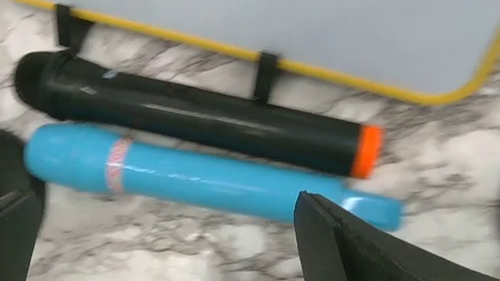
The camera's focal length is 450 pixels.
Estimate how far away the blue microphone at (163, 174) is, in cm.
27.6
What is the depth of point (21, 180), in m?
0.325
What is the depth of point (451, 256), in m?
0.259
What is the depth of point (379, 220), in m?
0.253
